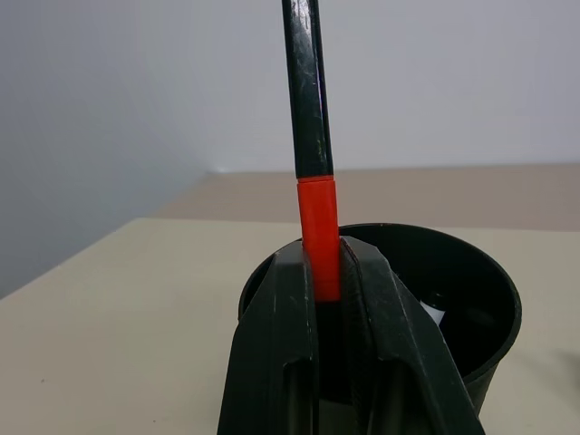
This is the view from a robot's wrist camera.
Relative to the spot at 421,325, how far back does the spot at 293,34 sit?
Answer:
0.03m
How far would I have to move to get from the spot at 300,260 to the black-bodied marker at 308,87 in a straight line?
A: 0.08m B: 0.04m
Answer:
B
How far away from the viewer does the black-bodied marker at 308,87 sit?
A: 0.14m B: 0.21m C: 0.09m D: 0.32m
Answer:
C
How far would I have to move to get from the spot at 421,325 to the spot at 293,315 in a straight line?
A: 0.07m B: 0.02m C: 0.13m D: 0.04m
Answer:
B
Give me the depth of the spot at 310,53.
A: 0.06m B: 0.09m C: 0.04m D: 0.03m
Answer:
B
Could you work out the distance between the spot at 296,290 and the spot at 310,53?
A: 0.06m B: 0.08m C: 0.17m D: 0.12m
Answer:
A
what is distance of the spot at 300,260 to the camera
A: 0.05m B: 0.08m C: 0.02m D: 0.03m
Answer:
B
